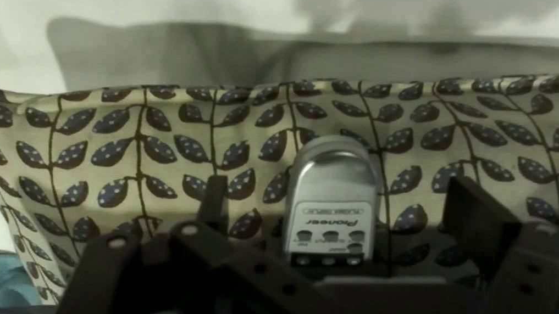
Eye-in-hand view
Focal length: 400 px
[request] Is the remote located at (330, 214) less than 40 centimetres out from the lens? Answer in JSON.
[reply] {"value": true}
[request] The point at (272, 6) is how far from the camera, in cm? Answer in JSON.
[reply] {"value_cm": 27.7}
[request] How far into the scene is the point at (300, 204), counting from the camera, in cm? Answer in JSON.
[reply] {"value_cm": 17.7}
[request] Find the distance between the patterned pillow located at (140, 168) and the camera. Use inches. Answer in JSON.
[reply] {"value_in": 8.0}
